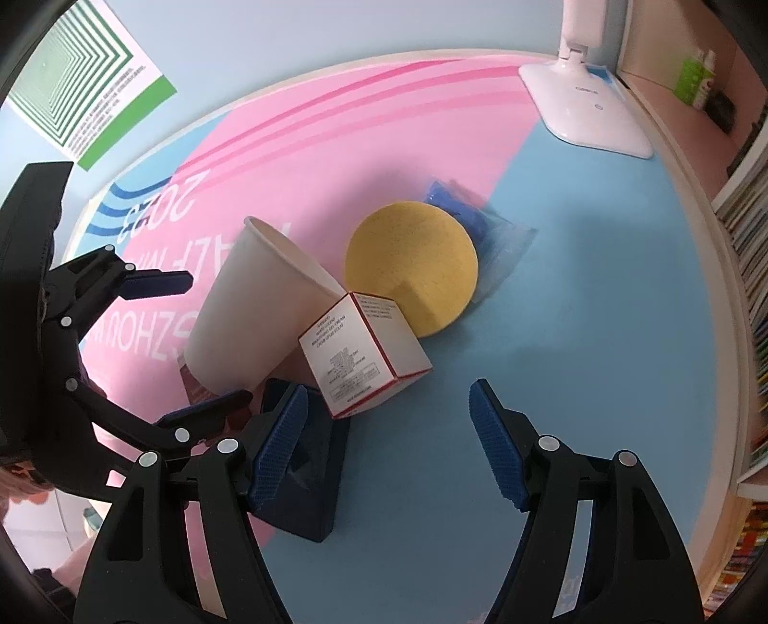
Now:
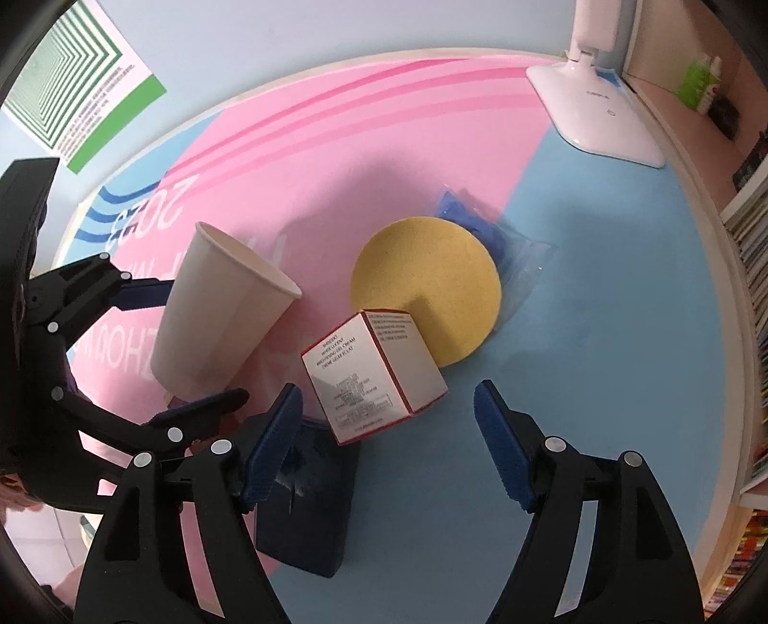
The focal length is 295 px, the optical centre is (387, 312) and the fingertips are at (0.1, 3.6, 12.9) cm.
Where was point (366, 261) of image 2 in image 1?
[356, 242]
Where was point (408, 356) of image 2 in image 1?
[393, 332]
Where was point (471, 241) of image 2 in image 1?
[450, 221]
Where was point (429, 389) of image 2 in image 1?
[413, 360]
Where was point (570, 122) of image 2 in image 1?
[557, 117]
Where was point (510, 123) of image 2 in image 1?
[500, 119]
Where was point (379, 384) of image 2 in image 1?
[367, 354]
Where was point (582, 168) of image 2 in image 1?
[568, 160]
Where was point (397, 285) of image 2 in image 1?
[384, 262]
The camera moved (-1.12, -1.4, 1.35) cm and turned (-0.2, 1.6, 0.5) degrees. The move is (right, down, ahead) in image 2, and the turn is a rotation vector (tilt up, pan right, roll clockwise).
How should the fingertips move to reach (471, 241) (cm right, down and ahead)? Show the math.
Same point in image 1: (450, 221)
Lens distortion: small
Without the rotation = (450, 221) rotated by (0.2, -1.6, -0.5) degrees = (441, 220)
Disparity in x = 441 - 471 = -30 px
Pixels from centre = 441 - 387 = 54 px
Depth = (focal length · move right - pixels from centre · move ahead) / disparity = (295 · (-1.12) - 54 · 1.35) / (-30) = (-330.4 - 72.9) / (-30) = -403.3 / (-30) = 13.4 cm
Right of the camera ≈ 4.0 cm
Down from the camera ≈ -3.4 cm
Offset = (right, down, depth) - fingertips = (4.0, -3.4, 13.4) - (0.1, 3.6, 12.9) = (3.9, -7.0, 0.5) cm
Would closing now pinch that exact spot? no
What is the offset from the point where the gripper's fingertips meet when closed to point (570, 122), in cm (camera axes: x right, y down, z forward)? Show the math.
Same point in image 1: (557, 117)
Lens distortion: too large to triangulate
Depth ≈ 17.3 cm
Right of the camera ≈ 15.3 cm
Down from the camera ≈ -15.9 cm
Offset = (right, down, depth) - fingertips = (15.3, -15.9, 17.3) - (0.1, 3.6, 12.9) = (15.2, -19.5, 4.4) cm
Would closing now pinch that exact spot? no
